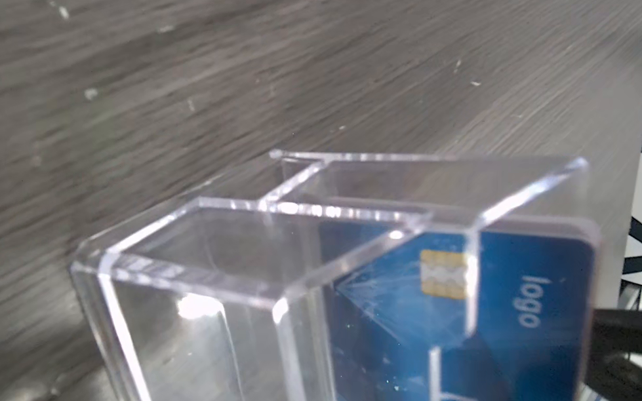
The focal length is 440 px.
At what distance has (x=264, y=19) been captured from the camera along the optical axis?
4.16 inches

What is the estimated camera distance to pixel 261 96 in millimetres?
109

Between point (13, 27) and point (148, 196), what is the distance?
39 millimetres

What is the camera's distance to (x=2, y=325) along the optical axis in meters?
0.07

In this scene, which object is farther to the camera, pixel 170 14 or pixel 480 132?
pixel 480 132

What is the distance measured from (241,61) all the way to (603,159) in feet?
1.16

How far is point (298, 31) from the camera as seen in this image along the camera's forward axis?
0.11 m

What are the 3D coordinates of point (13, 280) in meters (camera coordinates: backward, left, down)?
(-0.071, 0.057, 0.014)

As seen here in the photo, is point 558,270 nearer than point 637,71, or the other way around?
point 558,270

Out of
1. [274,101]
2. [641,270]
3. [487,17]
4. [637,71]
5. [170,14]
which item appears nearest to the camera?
[170,14]

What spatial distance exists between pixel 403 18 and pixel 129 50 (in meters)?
0.09

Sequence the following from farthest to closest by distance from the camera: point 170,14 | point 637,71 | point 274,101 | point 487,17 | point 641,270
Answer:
1. point 641,270
2. point 637,71
3. point 487,17
4. point 274,101
5. point 170,14

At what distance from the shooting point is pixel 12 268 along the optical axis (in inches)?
2.79

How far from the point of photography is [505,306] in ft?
0.31

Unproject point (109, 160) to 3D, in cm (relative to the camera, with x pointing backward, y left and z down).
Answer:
(-8.2, 4.2, -0.8)

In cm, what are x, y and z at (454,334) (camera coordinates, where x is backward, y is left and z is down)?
(-9.9, -2.6, 2.6)

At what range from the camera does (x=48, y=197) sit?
7.4 centimetres

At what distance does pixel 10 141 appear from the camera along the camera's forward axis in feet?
0.22

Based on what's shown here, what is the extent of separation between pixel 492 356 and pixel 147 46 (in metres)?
0.09

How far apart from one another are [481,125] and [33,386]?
0.618 ft

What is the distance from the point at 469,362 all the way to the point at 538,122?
18.7 cm

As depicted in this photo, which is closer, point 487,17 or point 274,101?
point 274,101

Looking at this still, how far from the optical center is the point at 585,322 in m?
0.09
